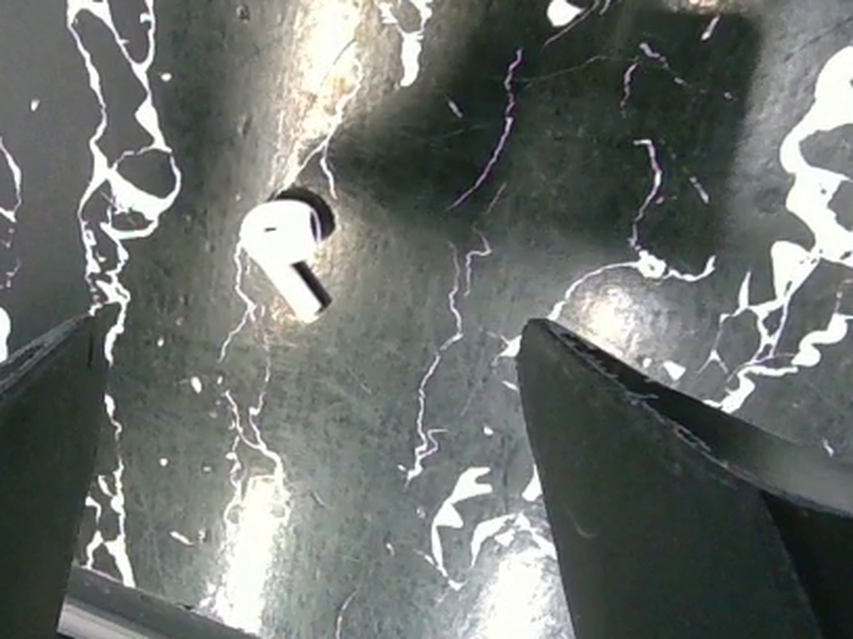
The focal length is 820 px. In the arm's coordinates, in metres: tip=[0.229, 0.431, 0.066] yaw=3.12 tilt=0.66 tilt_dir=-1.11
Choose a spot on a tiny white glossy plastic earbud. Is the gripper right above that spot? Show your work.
Tiny white glossy plastic earbud: at (281, 229)
Spot straight below the gripper: (383, 254)
Offset right in the image ≈ -0.021 m
Offset up in the image ≈ 0.008 m
Image right, in the arm's axes = (cos(yaw), sin(yaw)) = (cos(3.12), sin(3.12)) = (-1.000, 0.022)
Image up, in the arm's axes = (-sin(yaw), cos(yaw)) = (-0.022, -1.000)
Move = offset right × image right + offset up × image up = -0.021 × (-1.000, 0.022) + 0.008 × (-0.022, -1.000) = (0.021, -0.008) m
Goal = tip + move = (0.229, 0.431) + (0.021, -0.008) = (0.250, 0.423) m
Length of the move = √(0.021² + (-0.008)²) = 0.022 m
Lined up (within 0.02 m)? 0.022 ≥ 0.02, so no
